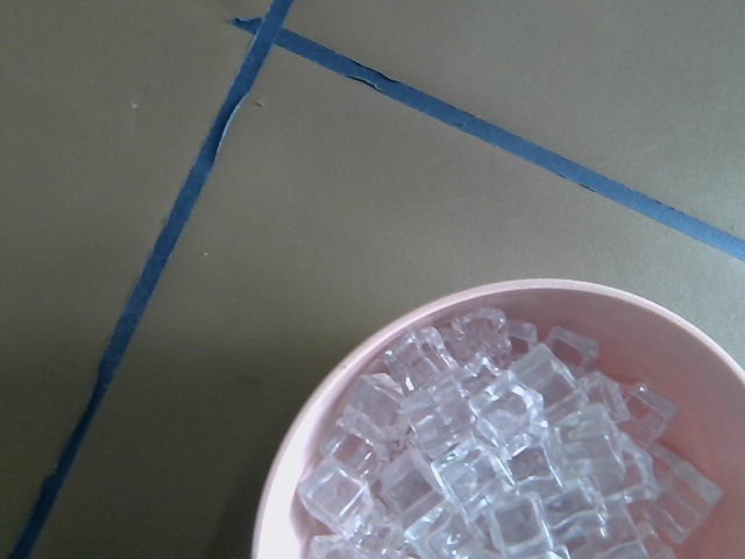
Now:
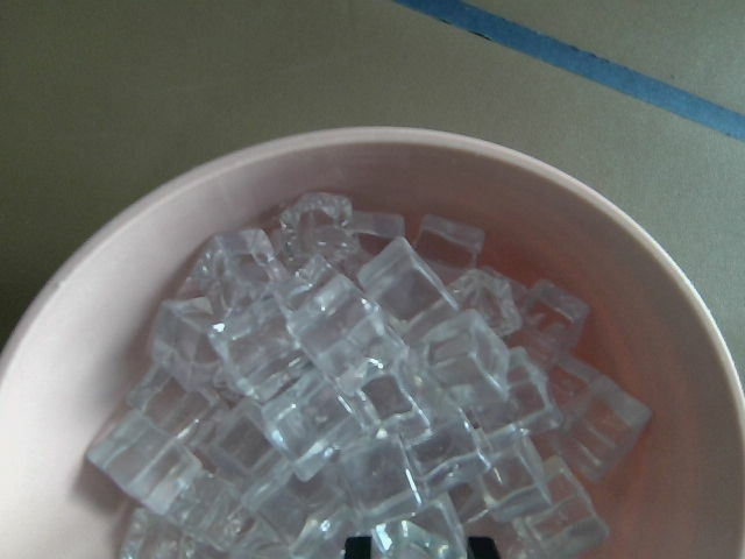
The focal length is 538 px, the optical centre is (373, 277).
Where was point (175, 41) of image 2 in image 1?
[360, 176]
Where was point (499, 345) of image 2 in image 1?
[616, 431]
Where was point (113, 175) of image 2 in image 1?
[303, 270]
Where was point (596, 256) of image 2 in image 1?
[691, 372]
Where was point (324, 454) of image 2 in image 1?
[479, 503]
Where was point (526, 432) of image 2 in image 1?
[630, 499]
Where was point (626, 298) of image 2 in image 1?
[711, 404]
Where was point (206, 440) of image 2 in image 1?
[377, 485]
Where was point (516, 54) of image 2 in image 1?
[613, 203]
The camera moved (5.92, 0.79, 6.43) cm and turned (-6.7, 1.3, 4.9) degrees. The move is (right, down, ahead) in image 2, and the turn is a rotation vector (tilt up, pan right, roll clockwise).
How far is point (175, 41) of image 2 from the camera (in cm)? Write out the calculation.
In image 1: (360, 176)
Lens distortion: small
Without the rotation = (360, 176) rotated by (6.7, -1.3, -4.9) degrees = (336, 111)
Shift in x = 336 - 175 = 161 px
Pixels from centre = 336 - 373 = -37 px
Depth = (focal length × move right - pixels from centre × move ahead) / shift = (538 × 5.92 - (-37) × 6.43) / 161 = (3184.96 - (-237.91)) / 161 = 3422.87 / 161 = 21.3 cm
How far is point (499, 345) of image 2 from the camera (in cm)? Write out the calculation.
In image 1: (616, 431)
Lens distortion: small
Without the rotation = (616, 431) rotated by (6.7, -1.3, -4.9) degrees = (605, 344)
Shift in x = 605 - 499 = 106 px
Pixels from centre = 605 - 373 = 232 px
Depth = (focal length × move right - pixels from centre × move ahead) / shift = (538 × 5.92 - 232 × 6.43) / 106 = (3184.96 - 1491.76) / 106 = 1693.2 / 106 = 16.0 cm
